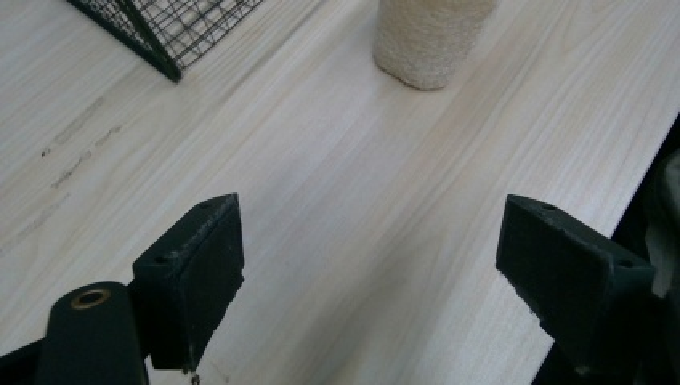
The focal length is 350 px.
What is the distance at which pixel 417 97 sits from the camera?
0.682 feet

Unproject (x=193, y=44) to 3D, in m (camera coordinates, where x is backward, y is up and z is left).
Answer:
(-0.235, 0.101, 0.100)

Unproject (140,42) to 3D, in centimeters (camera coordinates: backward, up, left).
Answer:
(-23.4, 10.2, 13.6)

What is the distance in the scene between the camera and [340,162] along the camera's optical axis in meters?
0.20

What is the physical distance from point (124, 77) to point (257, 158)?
0.375 feet

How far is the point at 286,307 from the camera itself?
0.572ft

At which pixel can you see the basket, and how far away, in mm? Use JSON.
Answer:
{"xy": [164, 26], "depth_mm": 242}

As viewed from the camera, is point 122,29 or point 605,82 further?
point 122,29

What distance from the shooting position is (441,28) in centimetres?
16.9

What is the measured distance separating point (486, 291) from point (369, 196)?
0.07m

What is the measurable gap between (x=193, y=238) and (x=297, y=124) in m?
0.14

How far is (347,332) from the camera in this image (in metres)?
0.17

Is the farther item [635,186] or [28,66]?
[28,66]

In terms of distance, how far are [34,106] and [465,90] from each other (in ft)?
0.91

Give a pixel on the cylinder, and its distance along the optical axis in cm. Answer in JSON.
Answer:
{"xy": [429, 39], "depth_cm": 17.6}

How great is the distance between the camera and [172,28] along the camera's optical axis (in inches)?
9.49

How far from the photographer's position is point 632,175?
0.18 m

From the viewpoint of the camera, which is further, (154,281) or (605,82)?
(605,82)

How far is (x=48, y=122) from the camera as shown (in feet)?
0.73
